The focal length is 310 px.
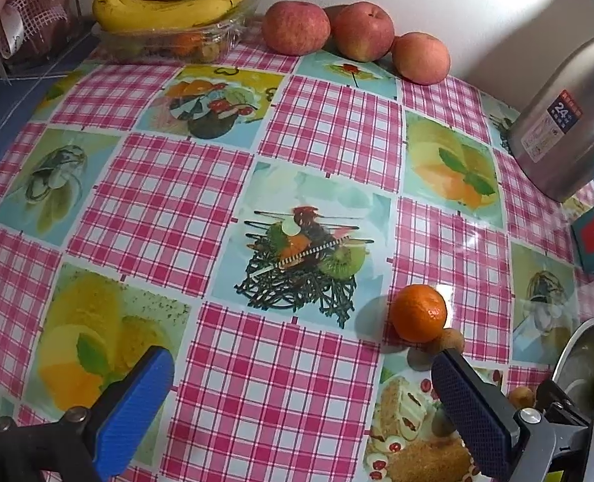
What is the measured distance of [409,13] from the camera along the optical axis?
11.79 inches

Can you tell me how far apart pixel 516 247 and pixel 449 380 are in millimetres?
227

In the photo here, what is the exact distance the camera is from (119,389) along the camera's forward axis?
75 millimetres

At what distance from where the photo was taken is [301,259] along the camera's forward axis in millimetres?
215

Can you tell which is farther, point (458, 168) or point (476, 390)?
point (458, 168)

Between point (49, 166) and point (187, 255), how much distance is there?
0.592ft

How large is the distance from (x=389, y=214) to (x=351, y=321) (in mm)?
93

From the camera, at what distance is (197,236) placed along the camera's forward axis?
8.36 inches

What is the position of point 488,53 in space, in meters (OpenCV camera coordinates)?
(0.261, -0.263, 0.311)

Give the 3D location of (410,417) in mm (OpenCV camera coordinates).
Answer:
(77, 119, 177)

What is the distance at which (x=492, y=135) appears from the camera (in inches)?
12.40

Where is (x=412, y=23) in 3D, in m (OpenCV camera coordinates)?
(0.148, -0.285, 0.311)

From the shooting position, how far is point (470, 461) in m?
0.163

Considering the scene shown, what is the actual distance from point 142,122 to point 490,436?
31.8cm

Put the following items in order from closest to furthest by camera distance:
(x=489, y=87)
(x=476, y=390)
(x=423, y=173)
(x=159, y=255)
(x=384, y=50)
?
(x=476, y=390), (x=159, y=255), (x=423, y=173), (x=384, y=50), (x=489, y=87)

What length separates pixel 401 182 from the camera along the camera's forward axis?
254mm

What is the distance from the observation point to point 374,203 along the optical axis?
0.243 metres

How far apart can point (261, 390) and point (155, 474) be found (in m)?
0.094

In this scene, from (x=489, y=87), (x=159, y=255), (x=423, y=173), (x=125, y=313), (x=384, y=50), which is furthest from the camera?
(x=489, y=87)

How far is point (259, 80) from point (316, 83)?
5.9 centimetres

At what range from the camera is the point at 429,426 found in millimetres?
175

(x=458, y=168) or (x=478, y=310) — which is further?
(x=458, y=168)

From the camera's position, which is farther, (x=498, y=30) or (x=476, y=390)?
(x=498, y=30)
